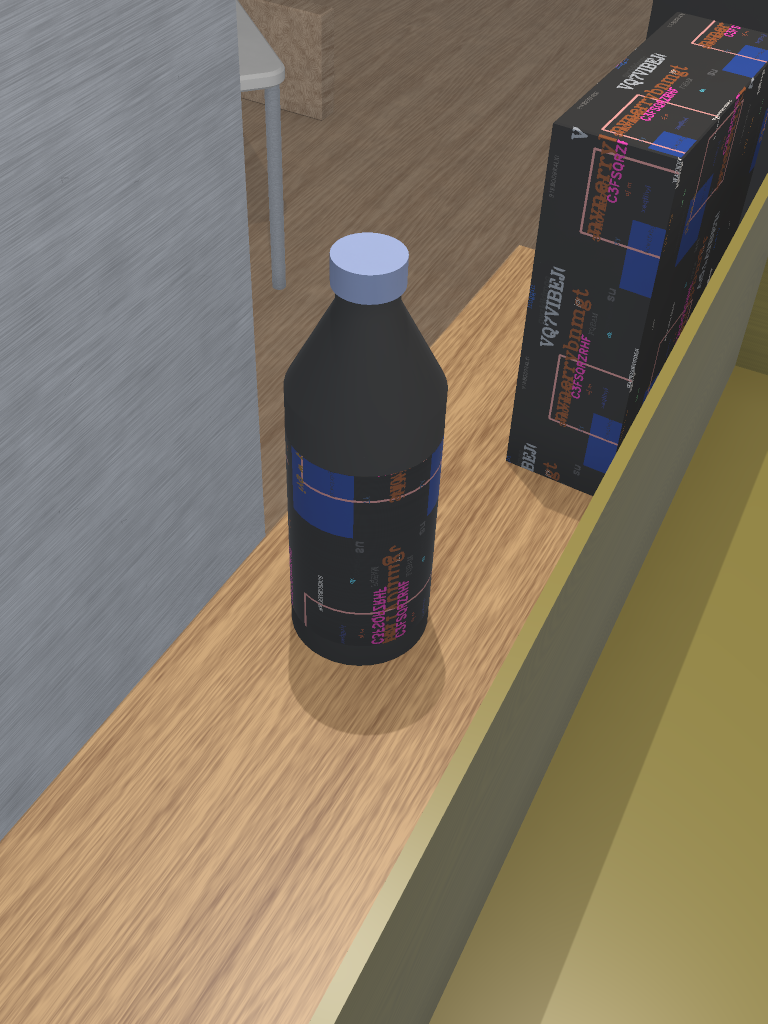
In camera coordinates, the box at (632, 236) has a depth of 21.4 inches.
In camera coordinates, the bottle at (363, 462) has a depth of 18.6 inches.
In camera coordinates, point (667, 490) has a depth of 23.7 inches.
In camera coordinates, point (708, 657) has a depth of 22.5 inches.
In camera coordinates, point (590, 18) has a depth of 137.4 inches.
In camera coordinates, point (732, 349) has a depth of 26.7 inches.
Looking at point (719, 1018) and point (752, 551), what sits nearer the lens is point (719, 1018).
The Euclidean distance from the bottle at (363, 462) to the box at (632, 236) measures 7.0 inches.
